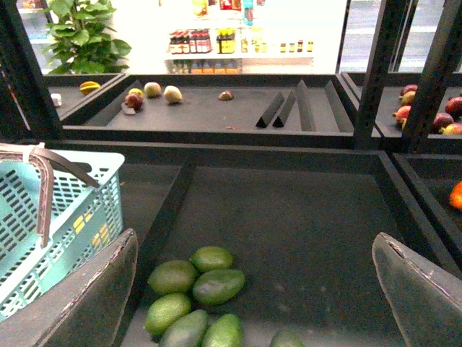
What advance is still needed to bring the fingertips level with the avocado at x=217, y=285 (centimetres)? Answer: Roughly 27.1 centimetres
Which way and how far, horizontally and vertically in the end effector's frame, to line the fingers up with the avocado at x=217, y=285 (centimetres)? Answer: 3.3 centimetres to the left, 35.6 centimetres down
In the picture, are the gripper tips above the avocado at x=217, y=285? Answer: Yes
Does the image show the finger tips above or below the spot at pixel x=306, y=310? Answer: Above
